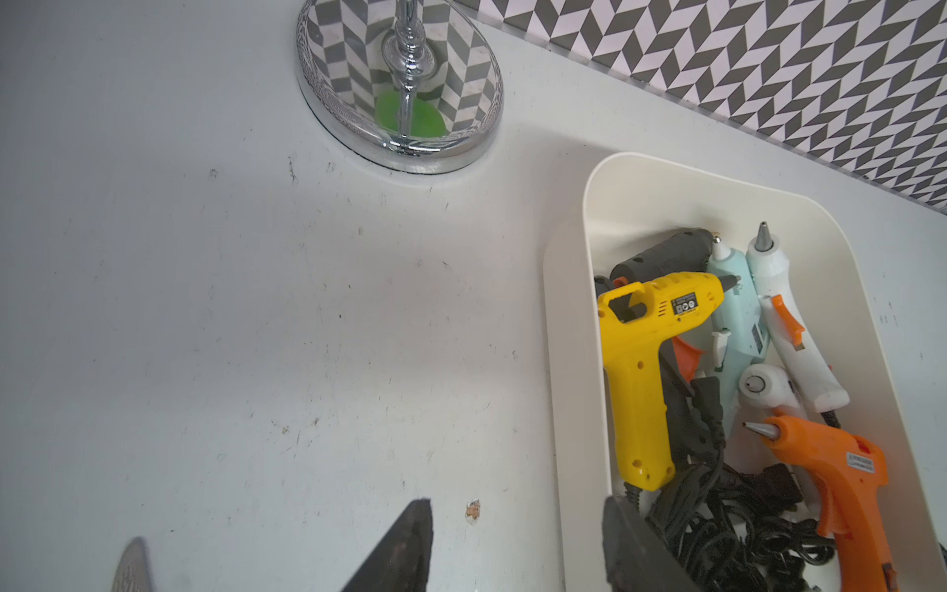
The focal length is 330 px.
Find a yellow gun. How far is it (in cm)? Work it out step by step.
Position in the image: (672, 303)
Opposite edges: (615, 450), (673, 273)
Apparent span = √((673 − 615)² + (450 − 273)²) = 186 px
Real span ≈ 11.8 cm
Distance from the camera = focal length × real span / apparent span = 330 × 11.8 / 186 = 20.9 cm
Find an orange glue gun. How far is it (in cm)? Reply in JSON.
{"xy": [843, 461], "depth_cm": 21.2}
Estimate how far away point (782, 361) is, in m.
0.258
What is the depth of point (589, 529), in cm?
17.6
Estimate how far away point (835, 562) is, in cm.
22.8
